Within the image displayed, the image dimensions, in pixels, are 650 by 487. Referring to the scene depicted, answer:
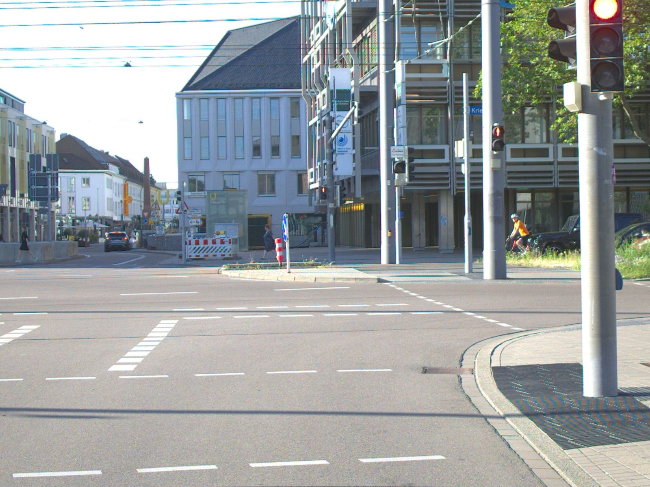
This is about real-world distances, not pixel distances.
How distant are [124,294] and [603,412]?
54.4ft

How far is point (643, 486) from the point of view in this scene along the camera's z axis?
7896 millimetres

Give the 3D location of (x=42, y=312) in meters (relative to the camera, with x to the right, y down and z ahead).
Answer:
(-4.46, 1.08, 21.94)

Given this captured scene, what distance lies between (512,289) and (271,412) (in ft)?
53.1

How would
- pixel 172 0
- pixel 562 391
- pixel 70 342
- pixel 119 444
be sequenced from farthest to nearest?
pixel 172 0 > pixel 70 342 > pixel 562 391 > pixel 119 444

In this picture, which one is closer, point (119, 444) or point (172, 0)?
point (119, 444)

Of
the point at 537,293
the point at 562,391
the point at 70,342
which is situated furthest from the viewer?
the point at 537,293

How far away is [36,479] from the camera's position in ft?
26.7

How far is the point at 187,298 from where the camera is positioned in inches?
979

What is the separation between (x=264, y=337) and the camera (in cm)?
1758

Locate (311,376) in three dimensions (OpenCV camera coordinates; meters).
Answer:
(-0.12, 1.24, 13.05)

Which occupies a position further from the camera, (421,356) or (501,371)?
(421,356)

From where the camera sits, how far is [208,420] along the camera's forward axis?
10.2 m

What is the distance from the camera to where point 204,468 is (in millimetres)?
8476

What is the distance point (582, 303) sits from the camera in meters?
23.6

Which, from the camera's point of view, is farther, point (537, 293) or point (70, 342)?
point (537, 293)

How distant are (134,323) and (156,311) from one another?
251 centimetres

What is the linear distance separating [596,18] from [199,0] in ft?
93.2

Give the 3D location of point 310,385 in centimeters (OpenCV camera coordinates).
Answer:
(-13, 128, 1257)

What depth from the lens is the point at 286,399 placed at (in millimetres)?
11555

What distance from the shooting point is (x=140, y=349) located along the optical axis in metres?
15.9

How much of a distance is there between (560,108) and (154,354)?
54276 mm

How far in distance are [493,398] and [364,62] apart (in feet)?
192
